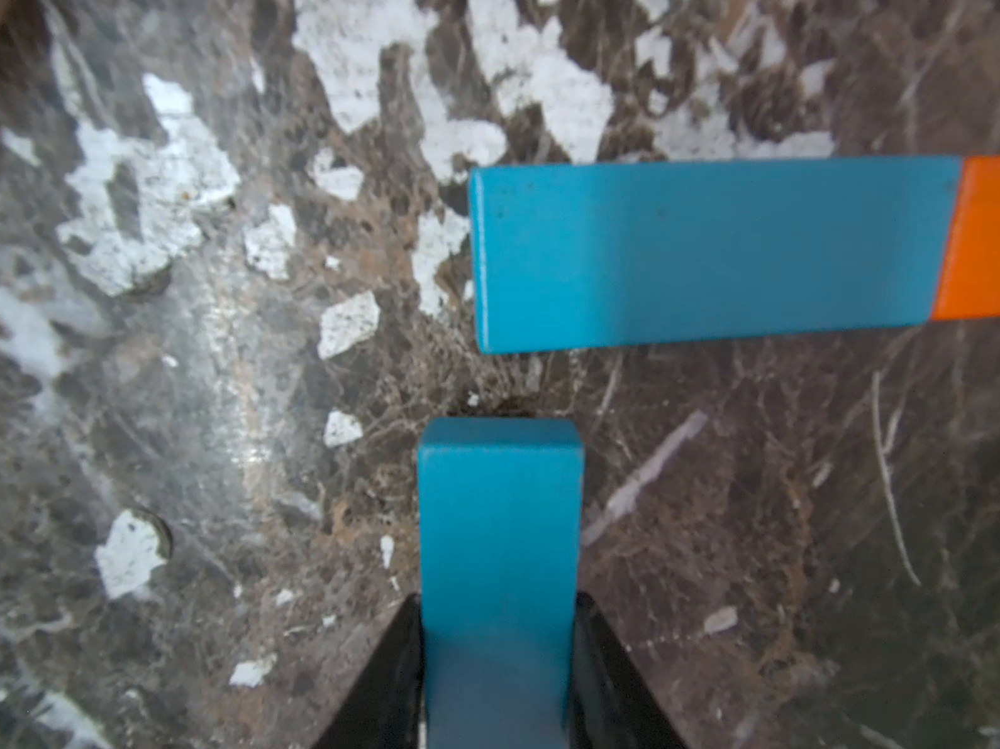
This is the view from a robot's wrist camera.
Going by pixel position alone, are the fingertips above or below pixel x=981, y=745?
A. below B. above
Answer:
B.
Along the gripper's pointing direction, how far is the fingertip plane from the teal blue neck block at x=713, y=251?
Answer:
1.4 cm.
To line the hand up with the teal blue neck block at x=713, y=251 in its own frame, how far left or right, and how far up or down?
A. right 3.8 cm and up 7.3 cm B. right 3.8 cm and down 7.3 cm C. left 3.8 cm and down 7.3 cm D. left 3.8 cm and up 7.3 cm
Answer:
A.
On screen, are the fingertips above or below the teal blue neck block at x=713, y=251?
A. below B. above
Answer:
A.
